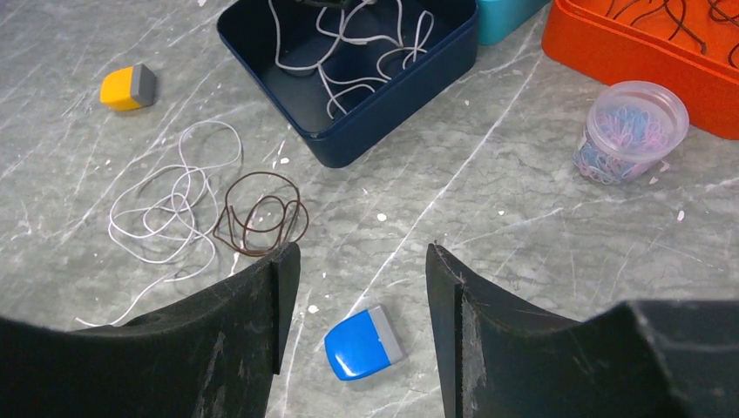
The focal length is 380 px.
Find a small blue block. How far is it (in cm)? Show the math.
Pixel: (362, 346)
Edges: (328, 361), (392, 329)
Apparent size = sqrt((392 - 328)**2 + (361 - 329)**2) = 72 px
Real size ~ 5.2 cm
Distance from the camera = focal length * real size / apparent size = 380 * 5.2 / 72 = 27.4 cm
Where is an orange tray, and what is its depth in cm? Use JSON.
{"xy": [617, 51], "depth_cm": 29.3}
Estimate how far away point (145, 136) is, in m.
0.40
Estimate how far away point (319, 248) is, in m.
0.33
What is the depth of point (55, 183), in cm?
40.7
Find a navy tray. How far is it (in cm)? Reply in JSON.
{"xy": [340, 138], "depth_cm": 30.5}
